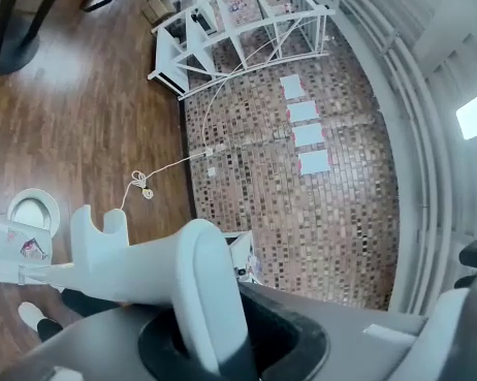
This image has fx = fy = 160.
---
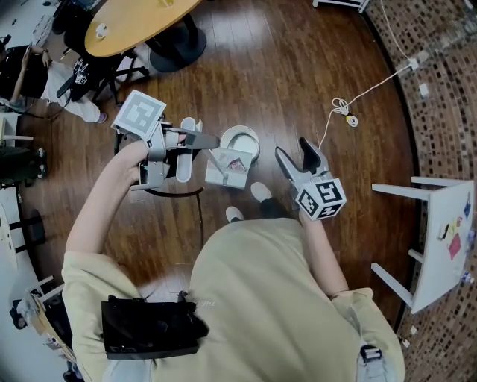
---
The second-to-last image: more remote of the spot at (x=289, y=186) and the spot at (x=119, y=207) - The spot at (x=289, y=186).
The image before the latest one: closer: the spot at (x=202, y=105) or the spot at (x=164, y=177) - The spot at (x=164, y=177).
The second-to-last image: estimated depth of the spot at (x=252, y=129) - 167cm.
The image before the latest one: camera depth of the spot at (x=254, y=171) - 166cm.
